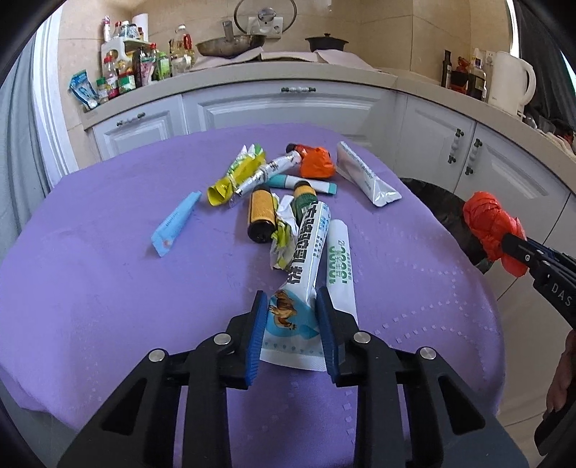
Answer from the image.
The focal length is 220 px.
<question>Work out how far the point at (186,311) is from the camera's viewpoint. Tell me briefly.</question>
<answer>I'd estimate 13.6 centimetres.</answer>
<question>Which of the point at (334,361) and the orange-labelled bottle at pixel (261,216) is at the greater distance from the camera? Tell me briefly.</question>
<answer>I'd go with the orange-labelled bottle at pixel (261,216).</answer>
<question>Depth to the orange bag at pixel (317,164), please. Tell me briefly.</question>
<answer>Its depth is about 24.2 centimetres.</answer>
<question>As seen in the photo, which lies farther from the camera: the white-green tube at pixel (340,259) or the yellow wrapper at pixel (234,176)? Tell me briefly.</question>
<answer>The yellow wrapper is farther.</answer>
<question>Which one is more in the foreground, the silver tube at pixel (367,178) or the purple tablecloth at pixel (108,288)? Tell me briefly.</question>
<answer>The closer one is the purple tablecloth.</answer>
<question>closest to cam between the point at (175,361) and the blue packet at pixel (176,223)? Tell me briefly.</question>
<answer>The point at (175,361).</answer>
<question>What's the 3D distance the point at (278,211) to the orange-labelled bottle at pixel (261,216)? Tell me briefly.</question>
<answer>2.1 centimetres or so.</answer>
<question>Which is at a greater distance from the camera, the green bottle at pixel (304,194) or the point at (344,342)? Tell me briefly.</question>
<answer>The more distant is the green bottle at pixel (304,194).</answer>
